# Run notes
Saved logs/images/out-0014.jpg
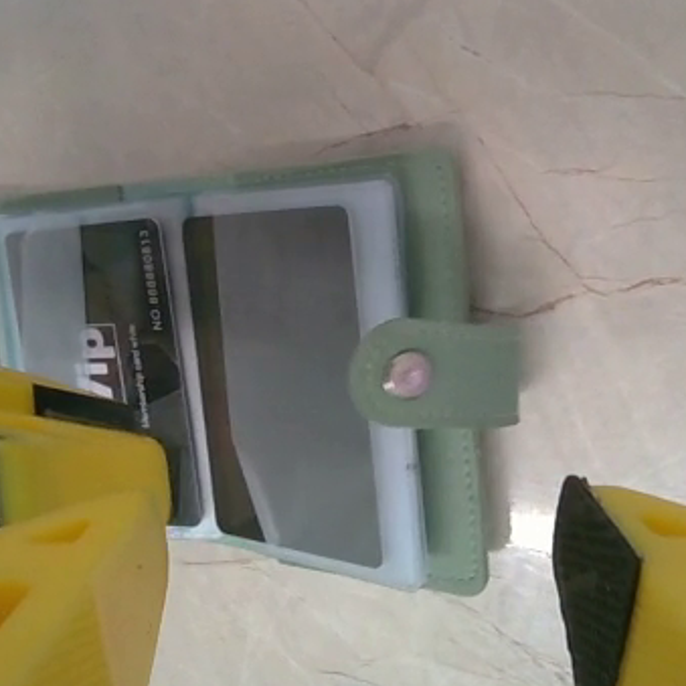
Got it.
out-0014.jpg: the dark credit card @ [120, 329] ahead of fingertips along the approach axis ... 5 in
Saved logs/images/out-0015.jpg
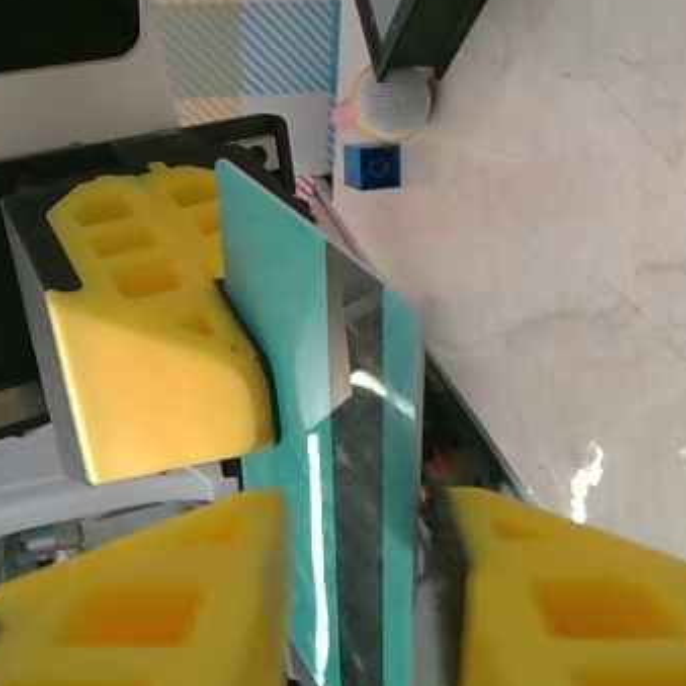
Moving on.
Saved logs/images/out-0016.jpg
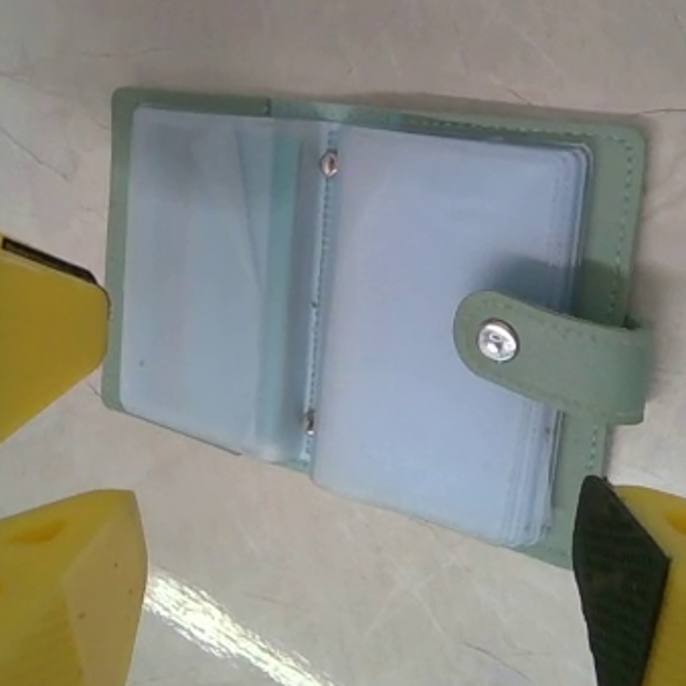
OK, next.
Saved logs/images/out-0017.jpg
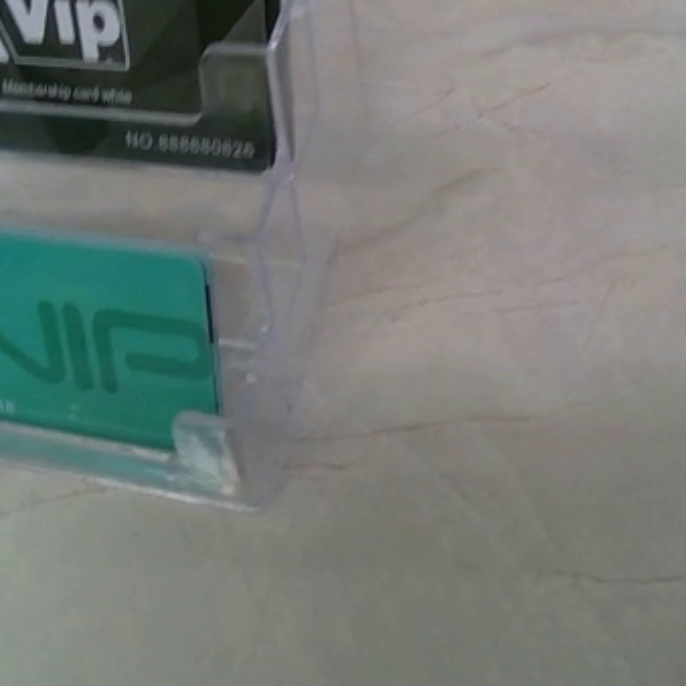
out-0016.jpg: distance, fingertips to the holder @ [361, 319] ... 4 in
